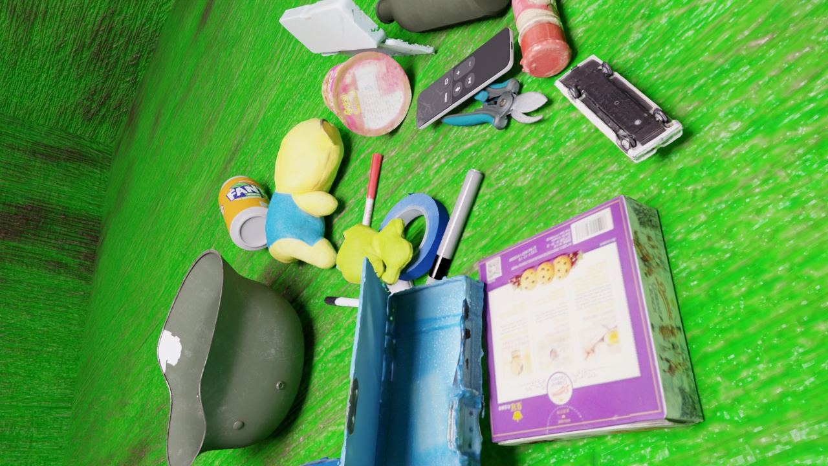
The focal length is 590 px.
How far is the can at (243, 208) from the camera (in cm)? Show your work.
Edges: (243, 175), (243, 249)
True size across the line of sight: about 12.2 cm
Apparent size = 249 - 175 = 74 px
Depth = focal length * true size / apparent size = 590 * 12.2 / 74 = 97.3 cm
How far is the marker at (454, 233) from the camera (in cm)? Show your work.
Edges: (476, 169), (433, 281)
True size across the line of sight: about 11.7 cm
Apparent size = sqrt((476 - 433)^2 + (281 - 169)^2) = 120 px
Depth = focal length * true size / apparent size = 590 * 11.7 / 120 = 57.5 cm
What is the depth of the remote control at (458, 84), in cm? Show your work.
Edges: (416, 118), (513, 43)
True size across the line of sight: about 12.4 cm
Apparent size = sqrt((513 - 416)^2 + (118 - 43)^2) = 123 px
Depth = focal length * true size / apparent size = 590 * 12.4 / 123 = 59.5 cm
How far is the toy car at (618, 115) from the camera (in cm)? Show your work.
Edges: (576, 65), (664, 147)
True size across the line of sight: about 8.8 cm
Apparent size = sqrt((664 - 576)^2 + (147 - 65)^2) = 120 px
Depth = focal length * true size / apparent size = 590 * 8.8 / 120 = 43.3 cm
